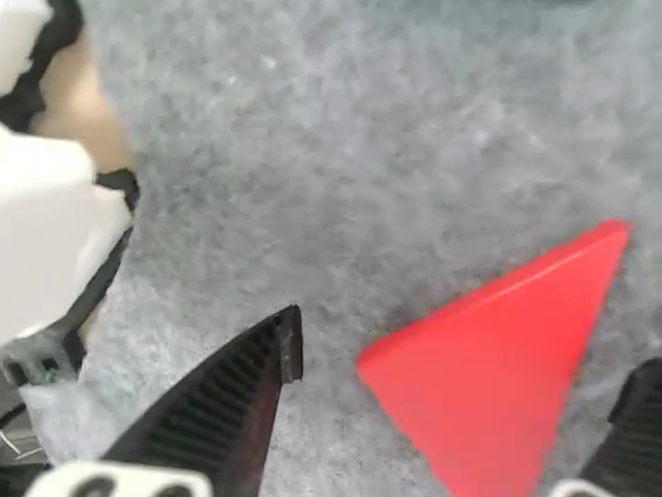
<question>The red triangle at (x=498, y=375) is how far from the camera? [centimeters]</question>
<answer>Around 11.0 centimeters.</answer>
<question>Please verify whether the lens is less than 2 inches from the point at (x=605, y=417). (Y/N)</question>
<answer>N.</answer>
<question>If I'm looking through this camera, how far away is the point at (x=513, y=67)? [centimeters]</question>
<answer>9.5 centimeters.</answer>
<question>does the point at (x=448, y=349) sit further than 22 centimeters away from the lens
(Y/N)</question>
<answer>N.</answer>
